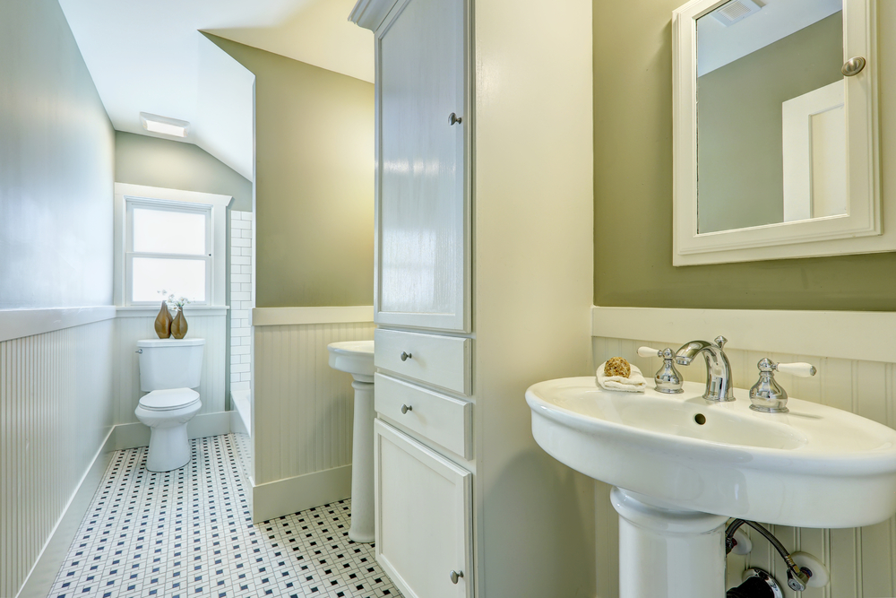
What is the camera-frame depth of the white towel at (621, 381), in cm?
99.5
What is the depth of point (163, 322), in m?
2.996
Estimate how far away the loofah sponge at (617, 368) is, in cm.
104.2
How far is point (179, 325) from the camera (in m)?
3.037
